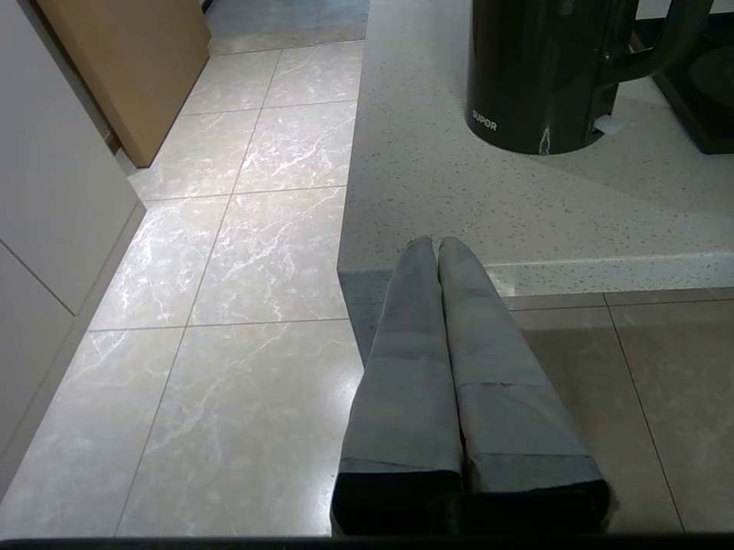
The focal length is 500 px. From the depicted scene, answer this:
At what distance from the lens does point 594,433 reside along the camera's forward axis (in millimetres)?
1140

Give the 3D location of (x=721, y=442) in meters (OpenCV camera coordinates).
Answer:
(0.812, 0.384, 1.079)

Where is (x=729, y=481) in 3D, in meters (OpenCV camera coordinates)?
(0.791, 0.451, 1.024)

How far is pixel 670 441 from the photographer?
110.0 cm

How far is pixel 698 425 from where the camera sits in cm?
111.3

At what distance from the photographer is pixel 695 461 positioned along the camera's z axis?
1.062 m

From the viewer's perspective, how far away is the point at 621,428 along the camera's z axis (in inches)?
44.90

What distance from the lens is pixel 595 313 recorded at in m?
1.353

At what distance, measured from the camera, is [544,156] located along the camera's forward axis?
453mm

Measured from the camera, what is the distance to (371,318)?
1.376ft

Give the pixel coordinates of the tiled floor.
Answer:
[238,251]
